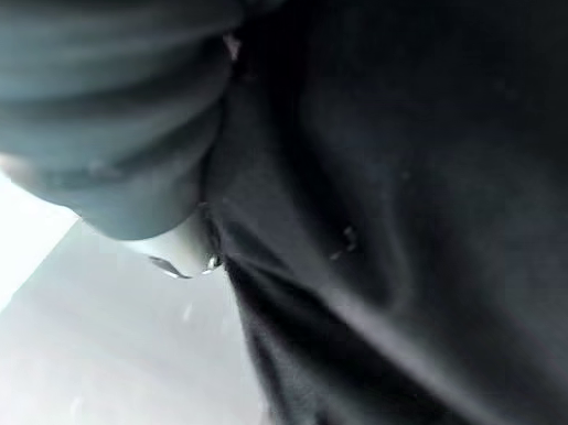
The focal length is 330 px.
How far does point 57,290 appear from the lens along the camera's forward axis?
69.5 cm

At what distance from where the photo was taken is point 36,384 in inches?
24.46

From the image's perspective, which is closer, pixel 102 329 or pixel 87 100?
pixel 87 100

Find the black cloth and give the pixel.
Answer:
(448,221)

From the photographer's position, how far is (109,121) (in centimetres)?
6.9

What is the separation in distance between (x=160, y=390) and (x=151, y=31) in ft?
2.42

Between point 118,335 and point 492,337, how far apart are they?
74.8 cm

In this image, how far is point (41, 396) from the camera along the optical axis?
24.24 inches

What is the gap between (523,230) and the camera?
0.07 metres

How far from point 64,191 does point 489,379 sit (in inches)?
4.26

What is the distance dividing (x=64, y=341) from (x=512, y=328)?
0.79 meters

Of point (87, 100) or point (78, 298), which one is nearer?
point (87, 100)

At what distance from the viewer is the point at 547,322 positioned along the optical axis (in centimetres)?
7.0

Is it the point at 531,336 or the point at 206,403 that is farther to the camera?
the point at 206,403

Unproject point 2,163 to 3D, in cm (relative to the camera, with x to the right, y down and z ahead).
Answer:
(-6.4, -1.1, 7.6)

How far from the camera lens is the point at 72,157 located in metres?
0.07

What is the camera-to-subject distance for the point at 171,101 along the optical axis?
72mm

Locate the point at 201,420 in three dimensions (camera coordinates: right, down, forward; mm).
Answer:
(-161, 405, 648)
